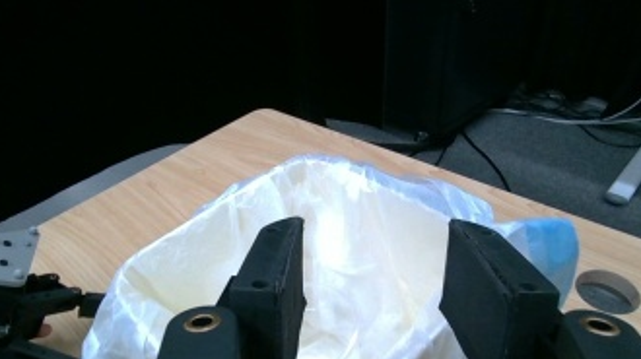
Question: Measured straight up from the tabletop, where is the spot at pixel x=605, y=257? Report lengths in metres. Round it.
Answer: 0.00 m

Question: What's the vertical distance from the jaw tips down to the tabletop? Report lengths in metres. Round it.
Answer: 0.22 m

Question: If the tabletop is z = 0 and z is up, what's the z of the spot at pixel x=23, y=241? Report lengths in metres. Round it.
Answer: 0.12 m

